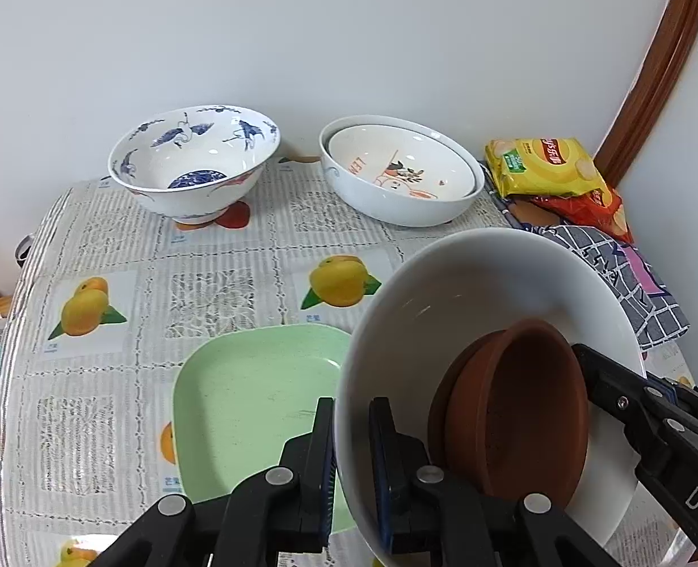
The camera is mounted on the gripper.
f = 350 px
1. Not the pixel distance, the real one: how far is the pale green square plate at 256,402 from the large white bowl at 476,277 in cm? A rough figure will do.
17
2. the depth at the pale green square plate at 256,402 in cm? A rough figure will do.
23
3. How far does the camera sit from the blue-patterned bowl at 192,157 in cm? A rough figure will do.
37
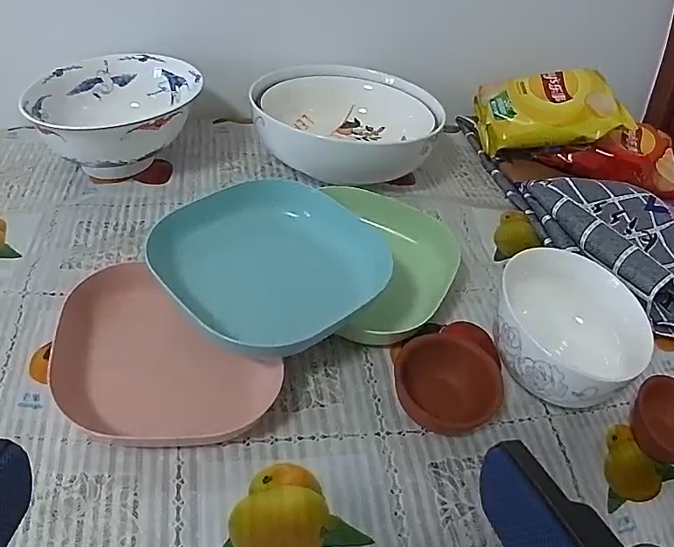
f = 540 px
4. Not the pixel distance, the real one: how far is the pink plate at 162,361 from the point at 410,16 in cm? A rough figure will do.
48
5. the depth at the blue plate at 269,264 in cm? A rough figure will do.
36
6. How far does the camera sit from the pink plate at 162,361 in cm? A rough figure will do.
33
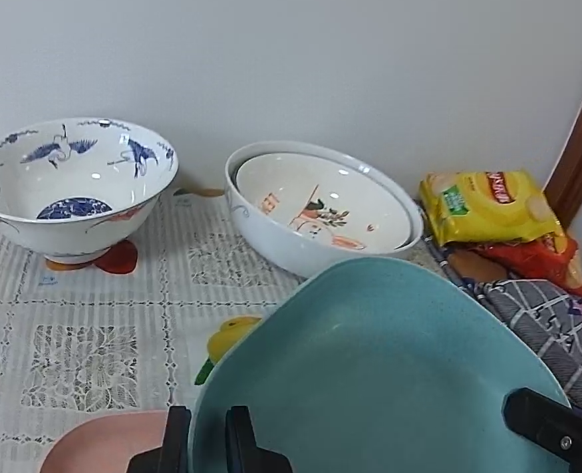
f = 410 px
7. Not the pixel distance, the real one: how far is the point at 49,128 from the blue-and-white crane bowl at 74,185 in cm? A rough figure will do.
6
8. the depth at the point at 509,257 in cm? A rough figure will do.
49
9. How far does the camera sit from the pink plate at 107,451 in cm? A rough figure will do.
19
